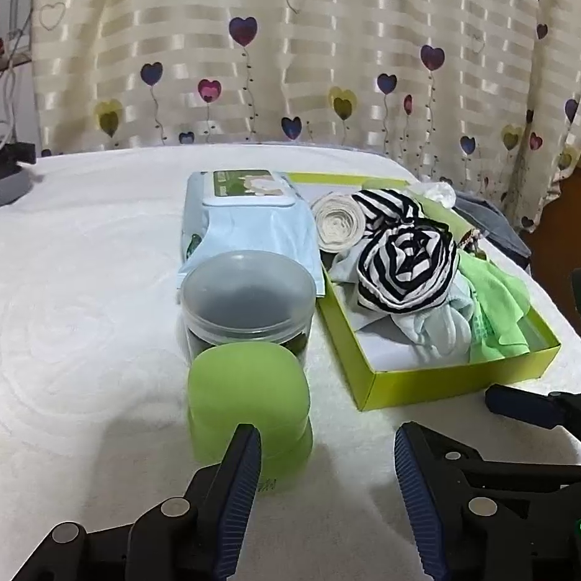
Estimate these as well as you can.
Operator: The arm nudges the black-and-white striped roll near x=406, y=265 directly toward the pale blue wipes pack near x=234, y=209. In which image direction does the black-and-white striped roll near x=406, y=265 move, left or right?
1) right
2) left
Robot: 2
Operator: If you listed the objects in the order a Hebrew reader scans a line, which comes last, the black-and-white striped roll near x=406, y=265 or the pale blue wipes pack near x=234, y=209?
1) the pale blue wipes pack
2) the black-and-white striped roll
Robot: 1
